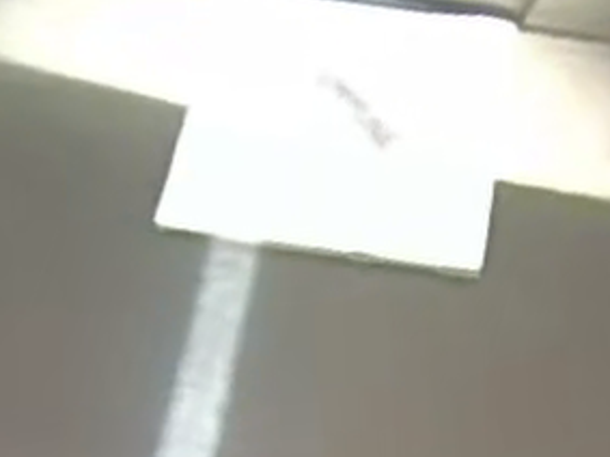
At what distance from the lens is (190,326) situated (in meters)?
0.684

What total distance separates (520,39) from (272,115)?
9.7 cm

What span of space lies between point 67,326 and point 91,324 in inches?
0.39

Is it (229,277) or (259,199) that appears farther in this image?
(229,277)

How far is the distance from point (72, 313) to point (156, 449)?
6.5cm

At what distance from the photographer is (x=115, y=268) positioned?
691 mm

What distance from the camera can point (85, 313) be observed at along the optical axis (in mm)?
692

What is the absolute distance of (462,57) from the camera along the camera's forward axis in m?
0.634

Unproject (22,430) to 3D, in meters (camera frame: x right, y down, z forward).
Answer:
(-0.114, 0.082, 0.691)

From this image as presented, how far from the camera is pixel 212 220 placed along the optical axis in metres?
0.590

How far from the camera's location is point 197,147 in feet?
2.026

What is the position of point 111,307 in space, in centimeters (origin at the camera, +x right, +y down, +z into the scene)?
(-7.8, 3.2, 69.0)

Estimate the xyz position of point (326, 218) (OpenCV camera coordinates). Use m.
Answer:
(0.007, -0.003, 0.592)

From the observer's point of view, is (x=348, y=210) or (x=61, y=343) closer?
(x=348, y=210)

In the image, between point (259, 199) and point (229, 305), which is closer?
point (259, 199)

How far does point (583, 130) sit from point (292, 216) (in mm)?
114

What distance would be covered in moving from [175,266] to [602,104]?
7.11 inches

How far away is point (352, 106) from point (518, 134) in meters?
0.061

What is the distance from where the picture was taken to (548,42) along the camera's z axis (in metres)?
0.644

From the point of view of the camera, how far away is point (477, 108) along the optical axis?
0.617 meters

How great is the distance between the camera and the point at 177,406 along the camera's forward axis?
2.241 ft
